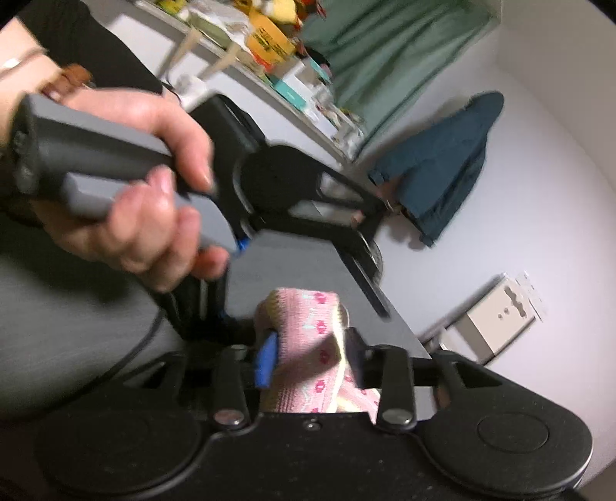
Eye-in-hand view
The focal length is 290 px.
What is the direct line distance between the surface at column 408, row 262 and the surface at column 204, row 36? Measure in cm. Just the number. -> 158.7
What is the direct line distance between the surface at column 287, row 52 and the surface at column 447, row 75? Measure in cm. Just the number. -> 93.2
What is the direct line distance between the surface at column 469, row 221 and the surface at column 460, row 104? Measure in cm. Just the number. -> 79.4
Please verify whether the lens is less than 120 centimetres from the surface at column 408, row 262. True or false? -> False
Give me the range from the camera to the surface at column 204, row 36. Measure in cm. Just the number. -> 50.5
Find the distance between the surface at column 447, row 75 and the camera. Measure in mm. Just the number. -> 1226
